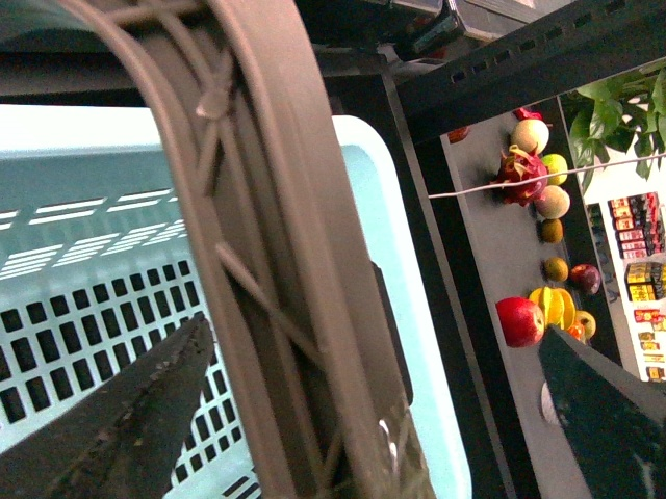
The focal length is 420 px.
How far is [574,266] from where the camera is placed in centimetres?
121.5

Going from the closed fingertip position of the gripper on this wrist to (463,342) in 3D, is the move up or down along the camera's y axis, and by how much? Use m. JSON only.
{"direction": "down", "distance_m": 0.101}

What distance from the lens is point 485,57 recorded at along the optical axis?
45.3 cm

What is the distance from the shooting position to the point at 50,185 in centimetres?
14.7

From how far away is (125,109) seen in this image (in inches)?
5.63

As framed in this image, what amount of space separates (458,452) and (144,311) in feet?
0.882

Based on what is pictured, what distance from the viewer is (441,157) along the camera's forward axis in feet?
1.957

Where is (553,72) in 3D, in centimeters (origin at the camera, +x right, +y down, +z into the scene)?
(23.3, -19.3, 43.6)

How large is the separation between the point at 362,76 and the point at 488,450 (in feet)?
1.772

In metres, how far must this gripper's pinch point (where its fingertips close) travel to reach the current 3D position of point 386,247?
0.174

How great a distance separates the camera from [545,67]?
0.433 meters

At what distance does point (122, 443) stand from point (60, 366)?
0.919 ft

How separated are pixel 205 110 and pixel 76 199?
131 millimetres

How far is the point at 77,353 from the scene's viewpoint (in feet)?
0.981

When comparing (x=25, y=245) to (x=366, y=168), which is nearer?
(x=25, y=245)

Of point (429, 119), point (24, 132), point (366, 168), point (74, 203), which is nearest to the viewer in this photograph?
point (24, 132)

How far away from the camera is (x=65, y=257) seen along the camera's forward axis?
10.60 inches

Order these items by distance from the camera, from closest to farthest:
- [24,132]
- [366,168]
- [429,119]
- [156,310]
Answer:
[24,132], [366,168], [156,310], [429,119]

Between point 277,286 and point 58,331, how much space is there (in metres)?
0.293

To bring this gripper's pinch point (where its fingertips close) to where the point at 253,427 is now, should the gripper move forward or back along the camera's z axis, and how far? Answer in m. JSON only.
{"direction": "back", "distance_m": 0.031}

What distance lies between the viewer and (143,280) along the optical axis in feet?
1.114

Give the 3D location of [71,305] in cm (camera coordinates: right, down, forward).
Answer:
(-19.1, 3.7, 30.1)

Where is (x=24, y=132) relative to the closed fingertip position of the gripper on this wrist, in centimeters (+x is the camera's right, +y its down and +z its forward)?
(-10.0, -5.4, 1.8)

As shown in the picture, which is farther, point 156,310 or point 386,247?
point 156,310

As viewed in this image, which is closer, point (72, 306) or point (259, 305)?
point (259, 305)

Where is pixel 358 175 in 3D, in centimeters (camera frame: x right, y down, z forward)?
(1.6, -5.1, 26.6)

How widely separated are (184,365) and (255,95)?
2.11 inches
